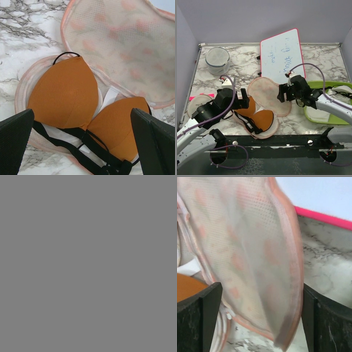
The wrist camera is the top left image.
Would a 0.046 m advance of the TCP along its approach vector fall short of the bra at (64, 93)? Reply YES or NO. YES.
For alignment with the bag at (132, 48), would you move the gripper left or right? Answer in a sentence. To reach the bag at (132, 48), the hand has to go right.
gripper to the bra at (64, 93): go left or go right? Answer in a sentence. Relative to the end effector, the bra at (64, 93) falls on the left.
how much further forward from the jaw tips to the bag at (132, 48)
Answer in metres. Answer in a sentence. Looking down the gripper's axis, the fingertips are behind the bag at (132, 48) by 0.20 m.
